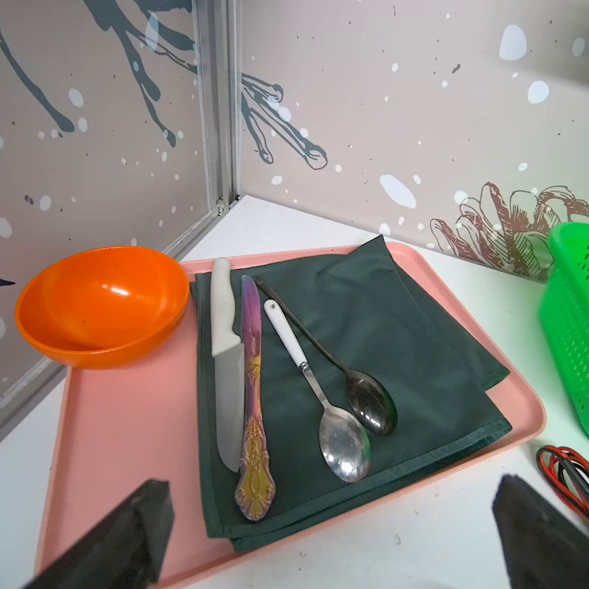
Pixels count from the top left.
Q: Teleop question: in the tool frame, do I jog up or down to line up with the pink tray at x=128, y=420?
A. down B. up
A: A.
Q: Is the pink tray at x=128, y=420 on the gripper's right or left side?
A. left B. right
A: A.
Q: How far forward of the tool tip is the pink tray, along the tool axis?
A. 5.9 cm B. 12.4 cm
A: B.
